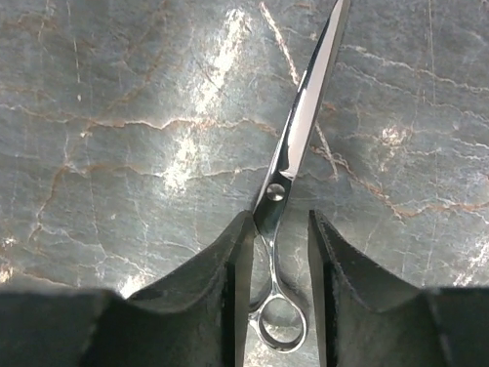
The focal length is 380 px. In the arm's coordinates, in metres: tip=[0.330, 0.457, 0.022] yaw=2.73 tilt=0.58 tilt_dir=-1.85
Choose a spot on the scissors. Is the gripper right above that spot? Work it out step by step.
Scissors: pixel (271, 201)
Going straight down, the gripper lands at: (282, 214)
Offset right in the picture ~ -0.004 m
Offset up in the picture ~ 0.006 m
Picture right, in the arm's axes = (cos(yaw), sin(yaw)) = (cos(2.73), sin(2.73)) = (-0.916, 0.400)
Picture up, in the arm's axes = (-sin(yaw), cos(yaw)) = (-0.400, -0.916)
Move = offset right * picture right + offset up * picture up = -0.004 * (-0.916, 0.400) + 0.006 * (-0.400, -0.916) = (0.001, -0.007) m
New position = tip + move = (0.330, 0.457) + (0.001, -0.007) = (0.331, 0.450) m
Distance to move = sqrt(0.001**2 + (-0.007)**2) = 0.007 m
Lined up (within 0.02 m)? 0.007 < 0.02, so yes
